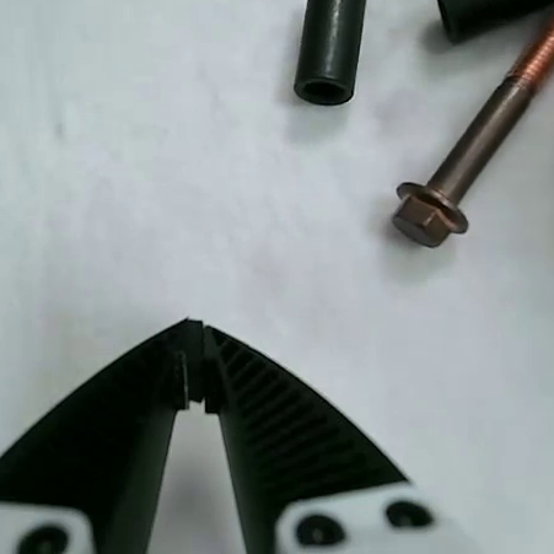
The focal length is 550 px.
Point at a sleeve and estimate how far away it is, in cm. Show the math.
Location: (331, 38)
Endpoints: (302, 34), (360, 42)
Size in the image = √((360 − 302)² + (42 − 34)²) = 59 px
True size ≈ 1.7 cm
Depth = focal length × true size ÷ size in the image = 550 × 1.7 ÷ 59 = 15.8 cm
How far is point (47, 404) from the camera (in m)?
0.181
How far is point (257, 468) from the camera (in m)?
0.090
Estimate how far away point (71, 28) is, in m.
0.217
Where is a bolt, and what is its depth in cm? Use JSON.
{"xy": [483, 130], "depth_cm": 14.2}
